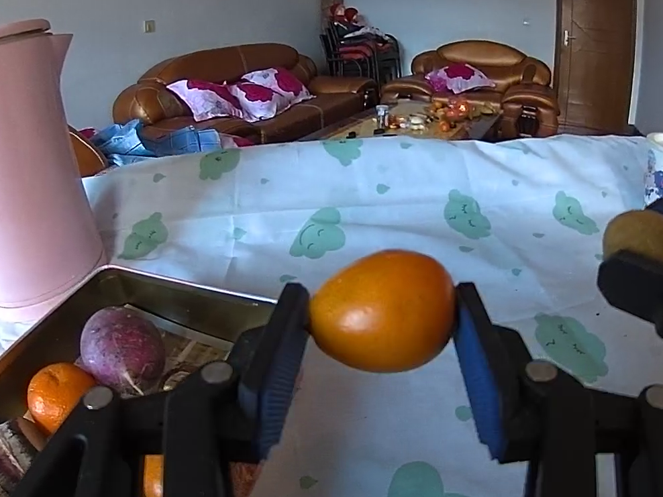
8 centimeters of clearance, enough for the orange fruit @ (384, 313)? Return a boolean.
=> true
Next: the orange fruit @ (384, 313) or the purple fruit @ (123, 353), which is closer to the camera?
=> the orange fruit
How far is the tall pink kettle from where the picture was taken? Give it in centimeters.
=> 22.6 centimeters
